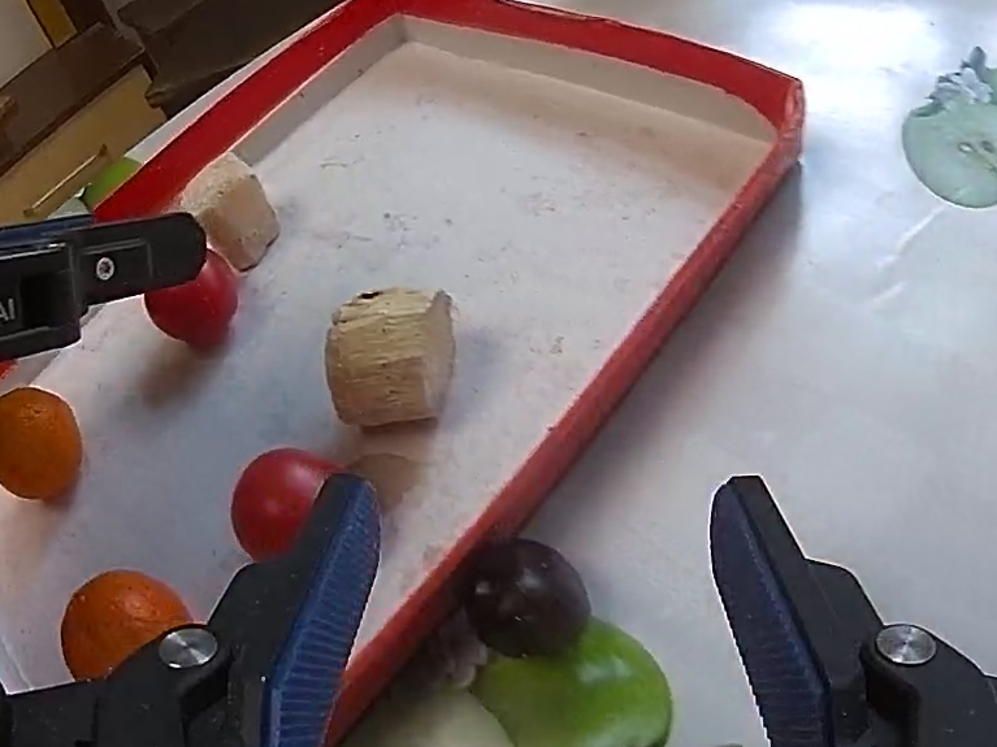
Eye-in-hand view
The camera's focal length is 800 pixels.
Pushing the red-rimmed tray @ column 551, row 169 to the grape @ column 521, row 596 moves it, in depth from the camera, closer
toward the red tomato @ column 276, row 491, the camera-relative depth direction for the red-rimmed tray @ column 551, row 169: closer
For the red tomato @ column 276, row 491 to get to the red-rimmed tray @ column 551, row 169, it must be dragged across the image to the right.
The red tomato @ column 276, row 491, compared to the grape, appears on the left side in the image.
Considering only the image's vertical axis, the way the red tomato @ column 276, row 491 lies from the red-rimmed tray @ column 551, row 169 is down.
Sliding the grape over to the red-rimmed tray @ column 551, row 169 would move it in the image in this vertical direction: up.
